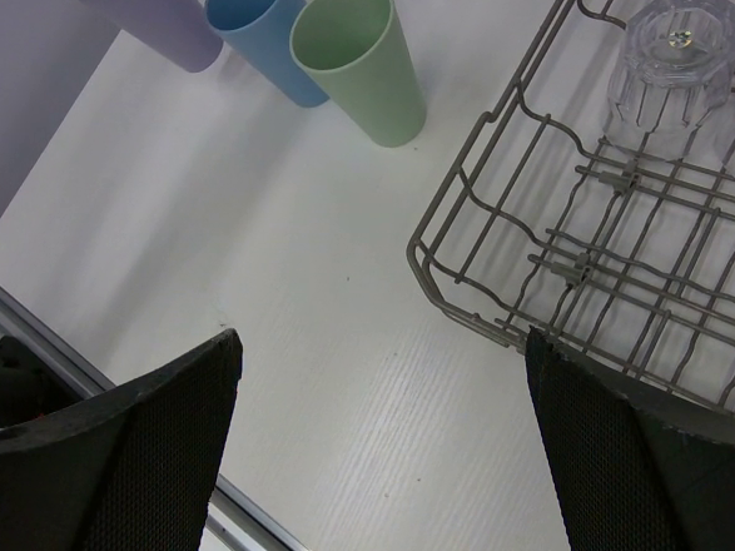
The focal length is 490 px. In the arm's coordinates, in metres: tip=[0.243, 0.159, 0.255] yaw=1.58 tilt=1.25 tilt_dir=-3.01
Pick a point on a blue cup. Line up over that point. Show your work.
Blue cup: pixel (268, 16)
Where the gripper would land: (499, 410)
Error right in the image ≈ -0.140 m
Error up in the image ≈ 0.309 m
Image right, in the arm's axes = (cos(yaw), sin(yaw)) = (cos(1.58), sin(1.58)) = (-0.009, 1.000)
Image up, in the arm's axes = (-sin(yaw), cos(yaw)) = (-1.000, -0.009)
Move = error right × image right + error up × image up = -0.140 × (-0.009, 1.000) + 0.309 × (-1.000, -0.009) = (-0.308, -0.143) m
Goal = tip + move = (0.243, 0.159) + (-0.308, -0.143) = (-0.065, 0.016) m
Distance to move = √((-0.308)² + (-0.143)²) = 0.340 m
Already lined up (within 0.02 m)? 0.340 ≥ 0.02, so no
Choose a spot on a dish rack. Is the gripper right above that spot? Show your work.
Dish rack: pixel (649, 261)
Where the gripper would land: (499, 410)
Error right in the image ≈ 0.118 m
Error up in the image ≈ 0.100 m
Image right, in the arm's axes = (cos(yaw), sin(yaw)) = (cos(1.58), sin(1.58)) = (-0.009, 1.000)
Image up, in the arm's axes = (-sin(yaw), cos(yaw)) = (-1.000, -0.009)
Move = error right × image right + error up × image up = 0.118 × (-0.009, 1.000) + 0.100 × (-1.000, -0.009) = (-0.101, 0.117) m
Goal = tip + move = (0.243, 0.159) + (-0.101, 0.117) = (0.142, 0.276) m
Distance to move = √((-0.101)² + 0.117²) = 0.155 m
Lined up (within 0.02 m)? 0.155 ≥ 0.02, so no
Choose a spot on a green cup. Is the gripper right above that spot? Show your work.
Green cup: pixel (346, 40)
Where the gripper would land: (499, 410)
Error right in the image ≈ -0.088 m
Error up in the image ≈ 0.303 m
Image right, in the arm's axes = (cos(yaw), sin(yaw)) = (cos(1.58), sin(1.58)) = (-0.009, 1.000)
Image up, in the arm's axes = (-sin(yaw), cos(yaw)) = (-1.000, -0.009)
Move = error right × image right + error up × image up = -0.088 × (-0.009, 1.000) + 0.303 × (-1.000, -0.009) = (-0.302, -0.091) m
Goal = tip + move = (0.243, 0.159) + (-0.302, -0.091) = (-0.059, 0.068) m
Distance to move = √((-0.302)² + (-0.091)²) = 0.315 m
Lined up (within 0.02 m)? 0.315 ≥ 0.02, so no
